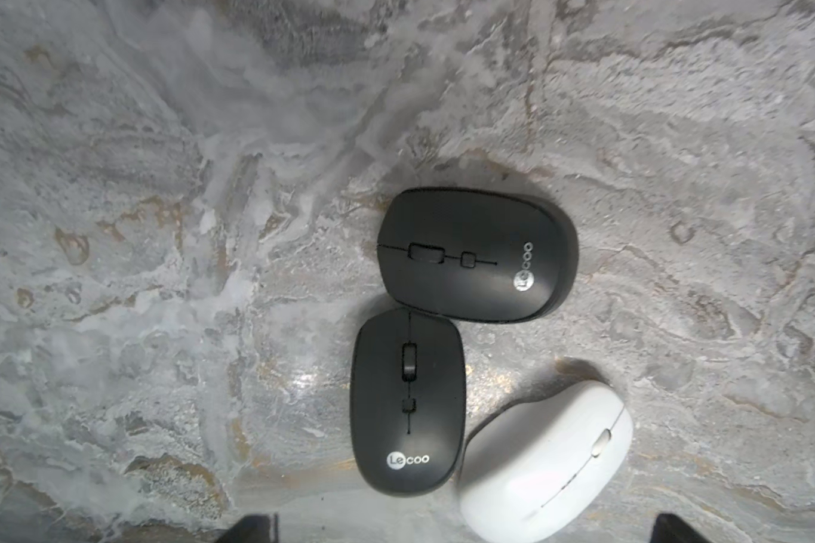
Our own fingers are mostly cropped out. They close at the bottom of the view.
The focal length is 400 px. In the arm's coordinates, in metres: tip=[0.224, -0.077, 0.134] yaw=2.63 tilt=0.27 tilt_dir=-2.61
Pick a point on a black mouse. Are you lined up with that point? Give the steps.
Black mouse: pixel (477, 255)
Spot straight below the gripper: (435, 375)
Error right in the image ≈ 0.020 m
Error up in the image ≈ 0.054 m
Image right, in the arm's axes = (cos(yaw), sin(yaw)) = (cos(2.63), sin(2.63)) = (-0.872, 0.490)
Image up, in the arm's axes = (-sin(yaw), cos(yaw)) = (-0.490, -0.872)
Move = error right * image right + error up * image up = 0.020 * (-0.872, 0.490) + 0.054 * (-0.490, -0.872) = (-0.044, -0.037) m
New position = tip + move = (0.224, -0.077) + (-0.044, -0.037) = (0.180, -0.114) m
Distance to move = sqrt((-0.044)^2 + (-0.037)^2) = 0.057 m
Lined up (within 0.02 m)? 0.057 >= 0.02, so no
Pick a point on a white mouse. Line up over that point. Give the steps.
White mouse: pixel (545, 454)
Spot straight below the gripper: (435, 375)
Error right in the image ≈ 0.056 m
Error up in the image ≈ -0.043 m
Image right, in the arm's axes = (cos(yaw), sin(yaw)) = (cos(2.63), sin(2.63)) = (-0.872, 0.490)
Image up, in the arm's axes = (-sin(yaw), cos(yaw)) = (-0.490, -0.872)
Move = error right * image right + error up * image up = 0.056 * (-0.872, 0.490) + (-0.043) * (-0.490, -0.872) = (-0.028, 0.065) m
New position = tip + move = (0.224, -0.077) + (-0.028, 0.065) = (0.196, -0.012) m
Distance to move = sqrt((-0.028)^2 + 0.065^2) = 0.071 m
Lined up already (within 0.02 m)? 0.071 >= 0.02, so no
